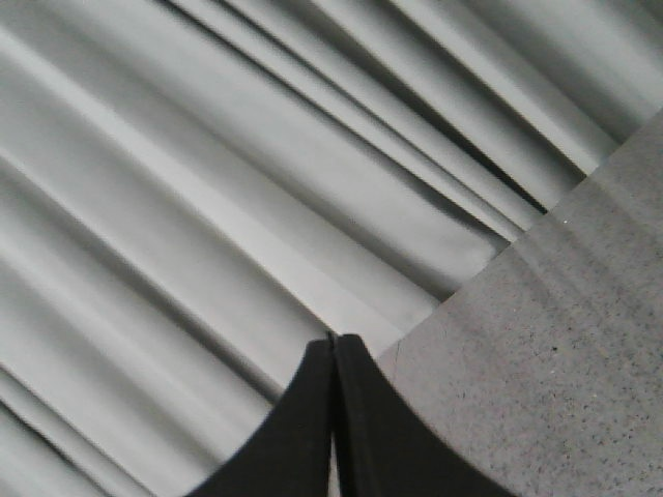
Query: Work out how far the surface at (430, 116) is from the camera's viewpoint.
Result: Approximately 632 millimeters.
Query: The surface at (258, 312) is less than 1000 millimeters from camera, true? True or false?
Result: True.
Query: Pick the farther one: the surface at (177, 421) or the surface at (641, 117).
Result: The surface at (177, 421).
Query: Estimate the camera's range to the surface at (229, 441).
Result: Approximately 778 millimeters.
